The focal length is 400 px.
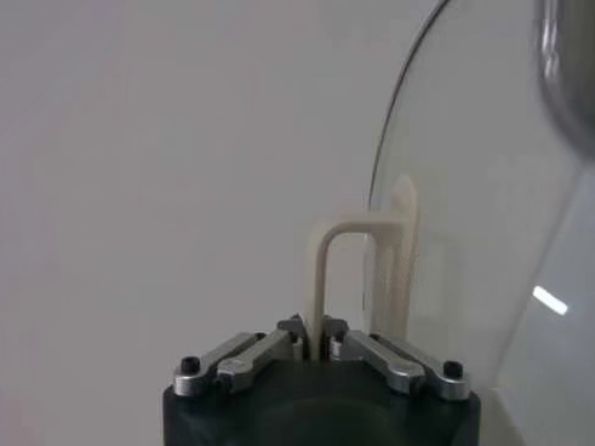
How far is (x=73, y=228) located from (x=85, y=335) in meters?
0.171

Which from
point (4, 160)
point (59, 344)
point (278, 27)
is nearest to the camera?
point (278, 27)

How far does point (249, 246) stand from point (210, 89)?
0.212 metres

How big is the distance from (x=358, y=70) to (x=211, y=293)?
364 millimetres

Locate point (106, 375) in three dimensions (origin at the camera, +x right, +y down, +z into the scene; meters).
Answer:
(-0.304, 0.241, 0.625)

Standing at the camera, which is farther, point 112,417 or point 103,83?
point 112,417

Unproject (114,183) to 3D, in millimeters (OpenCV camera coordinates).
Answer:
(-249, -53, 538)

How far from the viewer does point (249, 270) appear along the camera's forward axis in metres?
0.569

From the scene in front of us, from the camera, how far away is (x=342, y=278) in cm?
56.7

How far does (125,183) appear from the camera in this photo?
53.7 centimetres

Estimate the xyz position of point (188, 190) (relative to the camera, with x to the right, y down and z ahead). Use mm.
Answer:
(-146, -43, 531)

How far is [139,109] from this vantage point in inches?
19.92

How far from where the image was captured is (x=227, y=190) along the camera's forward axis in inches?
20.75

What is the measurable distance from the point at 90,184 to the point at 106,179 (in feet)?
0.082

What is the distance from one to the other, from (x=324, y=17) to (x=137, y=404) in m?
0.625

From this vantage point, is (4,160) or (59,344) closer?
(4,160)

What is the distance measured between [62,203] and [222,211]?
22.9 centimetres

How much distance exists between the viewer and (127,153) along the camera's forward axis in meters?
0.523

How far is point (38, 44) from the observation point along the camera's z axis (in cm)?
49.7

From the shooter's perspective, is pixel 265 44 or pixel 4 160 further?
pixel 4 160

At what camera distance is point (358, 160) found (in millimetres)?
511

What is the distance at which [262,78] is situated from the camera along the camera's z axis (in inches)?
19.19

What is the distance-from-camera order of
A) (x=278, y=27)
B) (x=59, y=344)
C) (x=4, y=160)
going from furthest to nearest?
(x=59, y=344) → (x=4, y=160) → (x=278, y=27)
